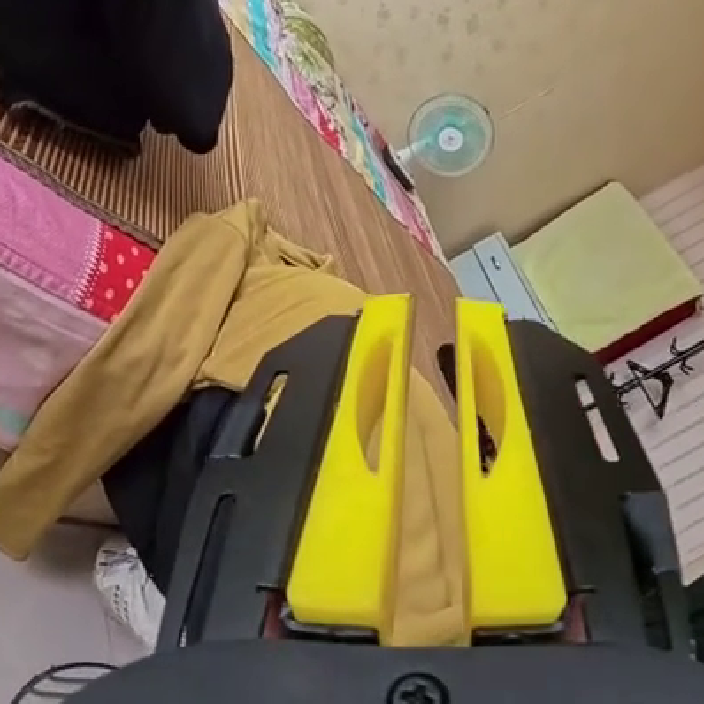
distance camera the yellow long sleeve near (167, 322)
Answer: Roughly 46 cm.
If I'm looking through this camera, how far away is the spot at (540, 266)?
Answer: Roughly 302 cm.
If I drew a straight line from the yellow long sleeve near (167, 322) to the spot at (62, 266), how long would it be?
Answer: Roughly 11 cm.
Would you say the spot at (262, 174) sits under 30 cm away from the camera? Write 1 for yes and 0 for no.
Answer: 0
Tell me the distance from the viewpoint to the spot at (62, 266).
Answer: Roughly 38 cm.
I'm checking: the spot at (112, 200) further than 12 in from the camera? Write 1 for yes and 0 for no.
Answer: 1
